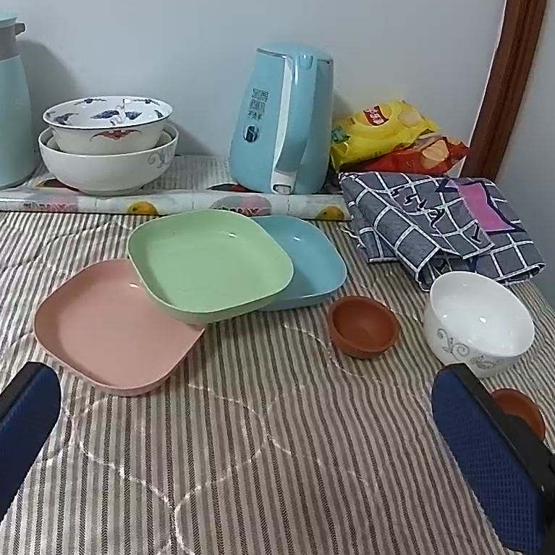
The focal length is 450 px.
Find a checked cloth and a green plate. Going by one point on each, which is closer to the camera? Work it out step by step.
Checked cloth: at (440, 222), depth ≈ 56.2 cm
Green plate: at (210, 265), depth ≈ 44.2 cm
Compare the depths: 44.2 < 56.2
Closer: green plate
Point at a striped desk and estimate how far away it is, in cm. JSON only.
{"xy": [226, 519], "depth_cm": 27.0}
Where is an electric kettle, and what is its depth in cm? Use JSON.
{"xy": [284, 132], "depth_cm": 55.6}
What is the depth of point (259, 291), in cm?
41.0
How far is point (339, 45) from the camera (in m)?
0.669
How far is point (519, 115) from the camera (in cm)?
71.0
